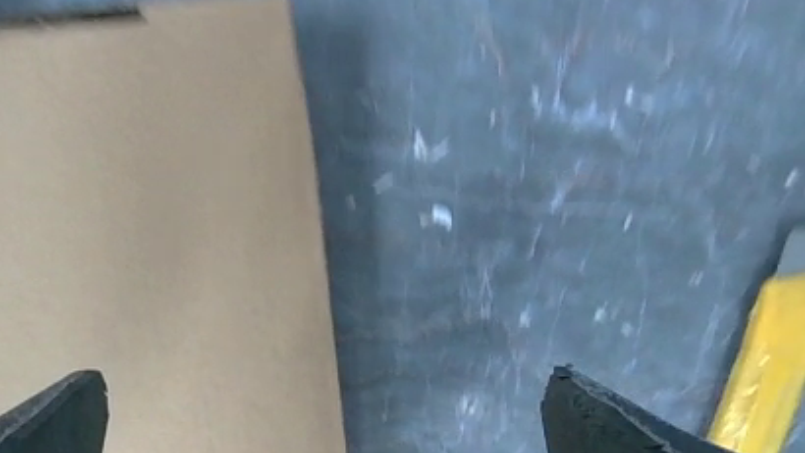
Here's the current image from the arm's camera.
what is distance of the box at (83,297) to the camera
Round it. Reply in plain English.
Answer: Looks like 23 centimeters.
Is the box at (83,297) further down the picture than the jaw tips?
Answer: No.
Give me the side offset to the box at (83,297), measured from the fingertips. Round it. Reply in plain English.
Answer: About 7 centimeters to the left, I think.
